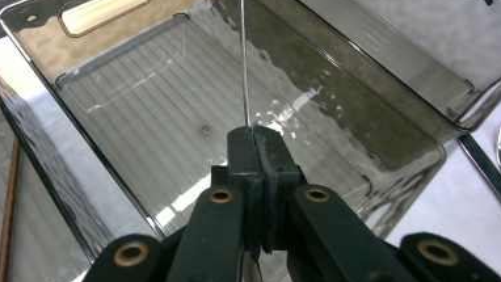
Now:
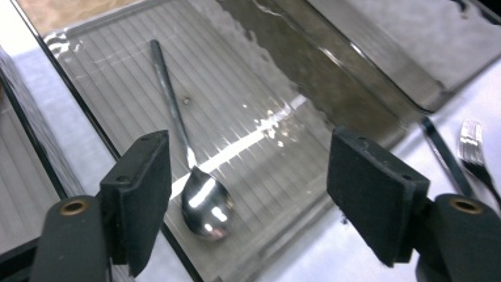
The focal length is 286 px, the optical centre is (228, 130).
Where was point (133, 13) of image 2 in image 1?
[141, 42]
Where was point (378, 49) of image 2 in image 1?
[397, 51]
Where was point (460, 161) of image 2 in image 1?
[500, 168]
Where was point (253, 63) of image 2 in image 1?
[269, 82]
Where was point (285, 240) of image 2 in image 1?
hidden
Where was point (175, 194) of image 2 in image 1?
hidden
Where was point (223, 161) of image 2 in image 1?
hidden
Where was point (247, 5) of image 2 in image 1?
[257, 25]
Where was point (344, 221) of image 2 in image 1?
hidden
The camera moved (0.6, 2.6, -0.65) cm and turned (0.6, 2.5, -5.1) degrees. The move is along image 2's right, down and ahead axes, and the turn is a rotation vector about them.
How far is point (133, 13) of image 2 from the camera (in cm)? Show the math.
In image 1: (141, 42)
Lens distortion: small
Without the rotation = (141, 42) rotated by (-0.6, -2.5, 5.1) degrees = (136, 36)
Shift in y = 36 - 13 = 23 px
Pixels from centre = 36 - 130 = -94 px
Depth = (focal length * move down - pixels from centre * move ahead) / shift = (286 * 2.6 - (-94) * (-0.65)) / 23 = (743.6 - 61.1) / 23 = 682.5 / 23 = 29.7 cm
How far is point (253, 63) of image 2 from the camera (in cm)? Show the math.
In image 1: (269, 82)
Lens distortion: small
Without the rotation = (269, 82) rotated by (-0.6, -2.5, 5.1) degrees = (260, 89)
Shift in y = 89 - 63 = 26 px
Pixels from centre = 89 - 130 = -41 px
Depth = (focal length * move down - pixels from centre * move ahead) / shift = (286 * 2.6 - (-41) * (-0.65)) / 26 = (743.6 - 26.65) / 26 = 716.95 / 26 = 27.6 cm
